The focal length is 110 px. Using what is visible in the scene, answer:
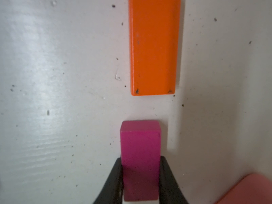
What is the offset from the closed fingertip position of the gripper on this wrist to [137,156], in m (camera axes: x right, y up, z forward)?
(-0.002, 0.013, -0.013)

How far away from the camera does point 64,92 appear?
8.0 centimetres

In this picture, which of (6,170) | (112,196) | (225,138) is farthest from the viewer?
(225,138)

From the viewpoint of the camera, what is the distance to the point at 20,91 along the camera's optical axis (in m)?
0.076

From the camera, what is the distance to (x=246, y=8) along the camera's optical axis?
85 millimetres

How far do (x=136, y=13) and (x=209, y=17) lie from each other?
5.9 cm

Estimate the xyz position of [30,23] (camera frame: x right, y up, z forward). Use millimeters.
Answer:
(-62, 43, 68)

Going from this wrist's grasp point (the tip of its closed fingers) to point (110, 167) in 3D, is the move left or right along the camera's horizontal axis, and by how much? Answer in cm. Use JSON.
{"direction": "left", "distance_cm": 2.6}

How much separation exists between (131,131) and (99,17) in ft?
0.236

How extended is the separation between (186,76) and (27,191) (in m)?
0.155

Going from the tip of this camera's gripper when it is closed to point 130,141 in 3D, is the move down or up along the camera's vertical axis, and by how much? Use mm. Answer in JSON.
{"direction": "up", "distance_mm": 23}

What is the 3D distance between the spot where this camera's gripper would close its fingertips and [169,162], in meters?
0.035

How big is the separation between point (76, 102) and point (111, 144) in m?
0.042

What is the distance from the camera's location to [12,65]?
7.2 cm

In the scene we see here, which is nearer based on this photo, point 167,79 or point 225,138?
point 167,79

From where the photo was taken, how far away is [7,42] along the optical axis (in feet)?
0.225

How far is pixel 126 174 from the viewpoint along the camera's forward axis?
86 millimetres

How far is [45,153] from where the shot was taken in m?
0.090

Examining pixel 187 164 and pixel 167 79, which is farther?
pixel 187 164

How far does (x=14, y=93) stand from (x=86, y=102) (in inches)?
1.74

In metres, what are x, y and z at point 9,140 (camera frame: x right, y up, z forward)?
(-0.089, -0.025, 0.083)

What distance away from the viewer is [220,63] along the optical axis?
0.306 ft

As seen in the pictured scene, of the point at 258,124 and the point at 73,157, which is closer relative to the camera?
the point at 73,157

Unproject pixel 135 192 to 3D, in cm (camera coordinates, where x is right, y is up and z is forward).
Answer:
(-0.1, -6.5, 8.9)

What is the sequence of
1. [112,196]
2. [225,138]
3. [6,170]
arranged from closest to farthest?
[112,196]
[6,170]
[225,138]

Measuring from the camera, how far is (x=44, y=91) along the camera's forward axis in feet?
0.257

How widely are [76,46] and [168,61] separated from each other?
0.196 feet
